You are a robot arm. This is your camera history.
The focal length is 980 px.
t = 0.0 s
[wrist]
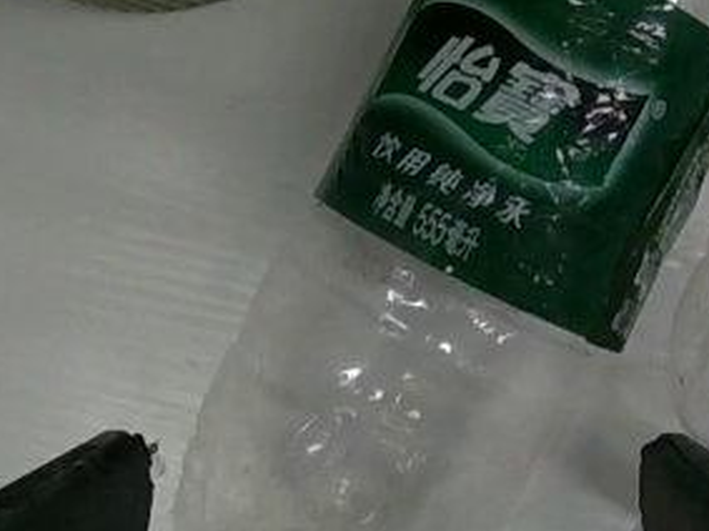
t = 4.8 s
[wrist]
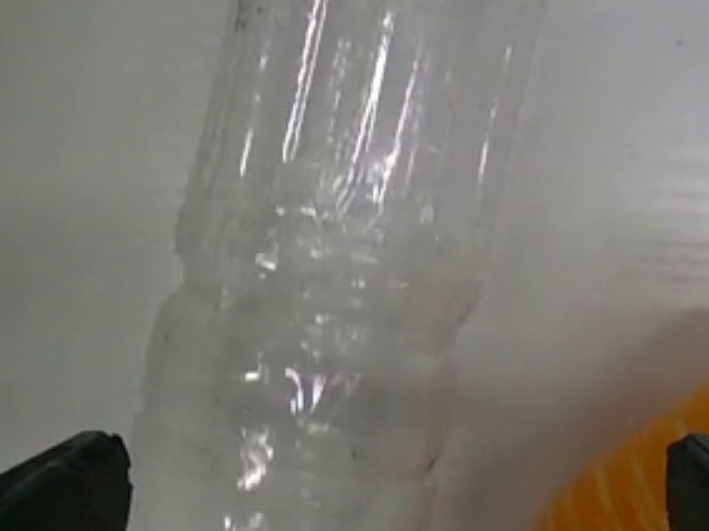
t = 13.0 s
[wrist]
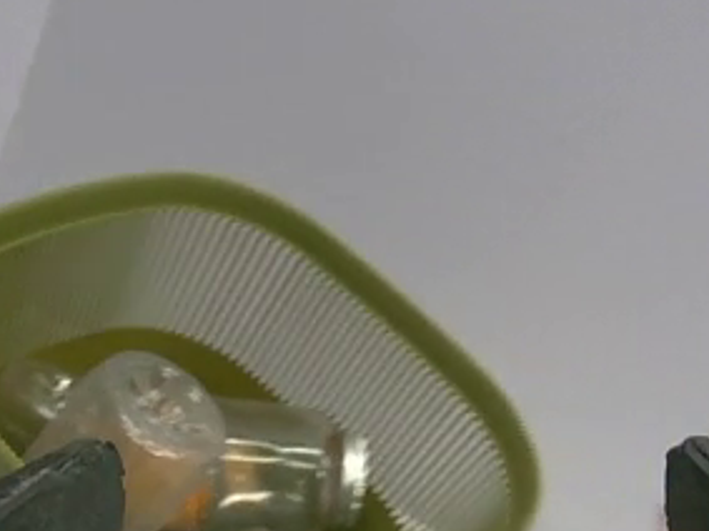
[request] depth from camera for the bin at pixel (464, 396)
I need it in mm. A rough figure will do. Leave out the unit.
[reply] 495
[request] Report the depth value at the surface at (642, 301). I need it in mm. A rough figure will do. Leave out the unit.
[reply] 680
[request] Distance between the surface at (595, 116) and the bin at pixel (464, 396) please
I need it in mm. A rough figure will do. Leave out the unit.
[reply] 232
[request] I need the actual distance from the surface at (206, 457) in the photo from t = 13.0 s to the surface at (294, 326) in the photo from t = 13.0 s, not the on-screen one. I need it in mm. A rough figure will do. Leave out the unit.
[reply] 150
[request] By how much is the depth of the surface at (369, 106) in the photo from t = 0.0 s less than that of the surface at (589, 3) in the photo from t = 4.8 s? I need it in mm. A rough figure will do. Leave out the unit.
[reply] 55
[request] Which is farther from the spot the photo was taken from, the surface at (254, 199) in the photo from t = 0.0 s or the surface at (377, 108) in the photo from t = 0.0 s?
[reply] surface at (254, 199) in the photo from t = 0.0 s
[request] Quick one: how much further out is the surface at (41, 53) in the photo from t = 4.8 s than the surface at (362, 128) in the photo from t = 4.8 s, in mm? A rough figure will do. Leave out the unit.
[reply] 52
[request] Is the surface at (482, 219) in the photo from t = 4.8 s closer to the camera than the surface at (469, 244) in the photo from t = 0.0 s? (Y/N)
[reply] N
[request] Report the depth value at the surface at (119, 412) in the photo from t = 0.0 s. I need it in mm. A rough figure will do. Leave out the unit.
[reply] 232
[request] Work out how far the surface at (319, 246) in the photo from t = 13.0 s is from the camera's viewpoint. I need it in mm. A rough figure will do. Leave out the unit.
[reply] 526
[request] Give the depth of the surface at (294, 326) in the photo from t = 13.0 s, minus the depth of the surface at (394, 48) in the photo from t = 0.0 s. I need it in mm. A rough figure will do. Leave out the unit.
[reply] 364
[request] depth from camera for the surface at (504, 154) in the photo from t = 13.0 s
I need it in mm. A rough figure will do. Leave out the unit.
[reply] 655
